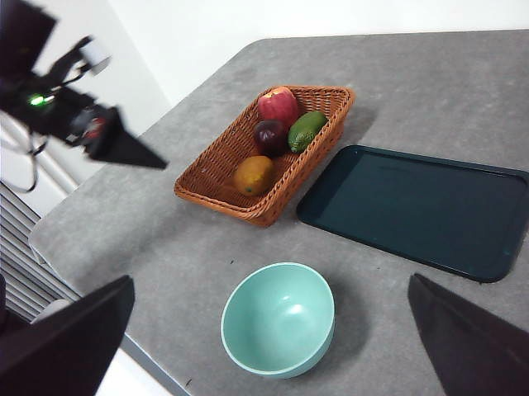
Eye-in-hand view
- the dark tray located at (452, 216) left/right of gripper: right
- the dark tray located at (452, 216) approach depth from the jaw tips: 12 in
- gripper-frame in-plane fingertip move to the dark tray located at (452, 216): 8 in to the right and 4 in down
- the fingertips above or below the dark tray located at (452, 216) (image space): below
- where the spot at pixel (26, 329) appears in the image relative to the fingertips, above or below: below
